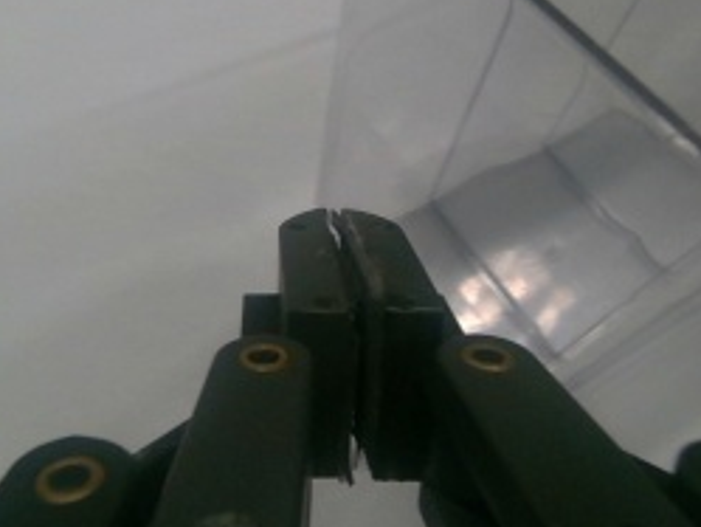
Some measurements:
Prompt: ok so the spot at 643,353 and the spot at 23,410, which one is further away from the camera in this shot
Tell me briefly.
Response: The spot at 643,353, by depth.

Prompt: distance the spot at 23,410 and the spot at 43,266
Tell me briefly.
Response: The distance is about 1.5 inches.

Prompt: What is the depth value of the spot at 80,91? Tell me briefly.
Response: I'd say 6.9 inches.

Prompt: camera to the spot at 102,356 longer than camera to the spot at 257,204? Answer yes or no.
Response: No.

